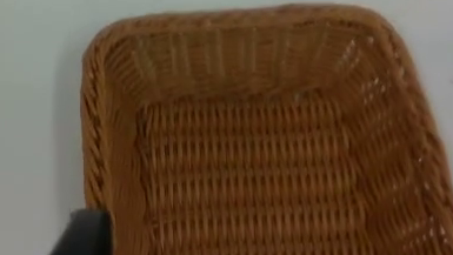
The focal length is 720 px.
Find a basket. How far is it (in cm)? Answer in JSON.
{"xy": [245, 21], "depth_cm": 44.4}
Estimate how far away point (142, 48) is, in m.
0.449
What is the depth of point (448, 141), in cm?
47.1
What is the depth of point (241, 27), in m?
0.444
